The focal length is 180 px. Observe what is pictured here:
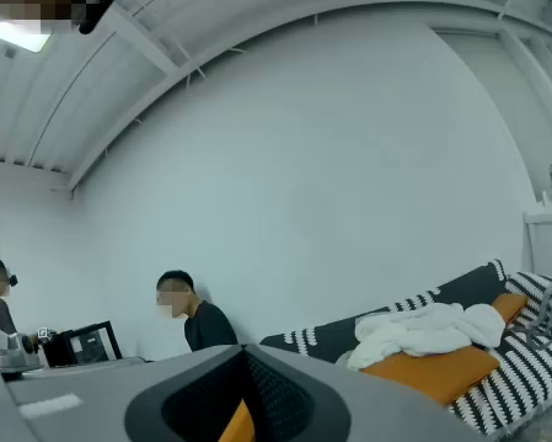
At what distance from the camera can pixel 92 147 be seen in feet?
4.30

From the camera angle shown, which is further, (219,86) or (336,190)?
(219,86)

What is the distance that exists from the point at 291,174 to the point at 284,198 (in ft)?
0.48

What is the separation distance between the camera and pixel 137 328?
1.19 m

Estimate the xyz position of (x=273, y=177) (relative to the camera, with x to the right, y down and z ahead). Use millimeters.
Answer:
(-12, -250, 1090)

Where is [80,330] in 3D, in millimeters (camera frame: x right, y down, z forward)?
(-1356, 723, 725)

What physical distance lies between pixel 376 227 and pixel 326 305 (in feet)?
1.60

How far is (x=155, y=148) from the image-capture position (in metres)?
1.35

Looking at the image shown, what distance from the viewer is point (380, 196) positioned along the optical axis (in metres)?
0.95

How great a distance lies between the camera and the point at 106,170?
152.2cm

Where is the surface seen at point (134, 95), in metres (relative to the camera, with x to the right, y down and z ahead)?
(-1.117, -1.114, 1.177)

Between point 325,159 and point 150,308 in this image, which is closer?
point 325,159

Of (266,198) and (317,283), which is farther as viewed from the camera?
(266,198)

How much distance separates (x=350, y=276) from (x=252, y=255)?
1.813ft

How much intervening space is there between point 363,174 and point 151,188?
1.49 m

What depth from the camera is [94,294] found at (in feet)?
4.35

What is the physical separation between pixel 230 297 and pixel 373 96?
1.51m

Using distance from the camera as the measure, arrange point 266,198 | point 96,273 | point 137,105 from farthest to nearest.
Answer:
1. point 96,273
2. point 137,105
3. point 266,198

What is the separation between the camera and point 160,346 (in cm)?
111.5

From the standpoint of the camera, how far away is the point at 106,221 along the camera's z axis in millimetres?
1429

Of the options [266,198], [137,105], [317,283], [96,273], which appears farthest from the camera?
[96,273]

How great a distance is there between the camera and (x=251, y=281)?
1.04 metres

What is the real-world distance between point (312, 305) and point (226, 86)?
5.279 ft
